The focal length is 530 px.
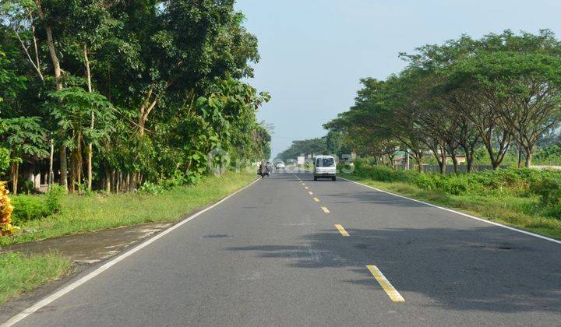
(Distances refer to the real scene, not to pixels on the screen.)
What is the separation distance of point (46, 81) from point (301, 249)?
1351 cm

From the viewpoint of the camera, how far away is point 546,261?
8023 mm

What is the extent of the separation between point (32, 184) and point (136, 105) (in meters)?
5.85

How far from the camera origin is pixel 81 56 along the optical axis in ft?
60.7

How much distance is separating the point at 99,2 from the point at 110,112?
3797 millimetres

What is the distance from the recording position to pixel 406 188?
90.7 feet

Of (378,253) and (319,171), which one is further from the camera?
(319,171)

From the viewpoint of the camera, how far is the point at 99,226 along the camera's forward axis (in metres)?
12.7

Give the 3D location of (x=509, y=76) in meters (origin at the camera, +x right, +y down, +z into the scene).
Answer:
(11.44, -4.35, 26.50)

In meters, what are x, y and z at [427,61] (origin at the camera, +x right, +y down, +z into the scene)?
(9.51, -6.64, 34.31)

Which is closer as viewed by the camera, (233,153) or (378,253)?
(378,253)

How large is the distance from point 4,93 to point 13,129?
1.20 meters

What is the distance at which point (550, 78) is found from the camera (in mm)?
25406

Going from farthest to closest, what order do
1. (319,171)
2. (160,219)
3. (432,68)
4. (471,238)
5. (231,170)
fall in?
(231,170), (319,171), (432,68), (160,219), (471,238)

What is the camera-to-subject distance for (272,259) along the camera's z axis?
8.27 metres

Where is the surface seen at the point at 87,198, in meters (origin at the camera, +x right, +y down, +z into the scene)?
(-6.17, 1.11, 16.95)

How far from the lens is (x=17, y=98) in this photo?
756 inches

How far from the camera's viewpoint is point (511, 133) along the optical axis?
31.6 m

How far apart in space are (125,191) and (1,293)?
17227mm

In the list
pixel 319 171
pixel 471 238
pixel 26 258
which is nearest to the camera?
pixel 26 258

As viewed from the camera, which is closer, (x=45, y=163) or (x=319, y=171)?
(x=45, y=163)

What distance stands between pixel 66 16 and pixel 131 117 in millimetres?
5775

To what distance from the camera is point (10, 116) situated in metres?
18.5
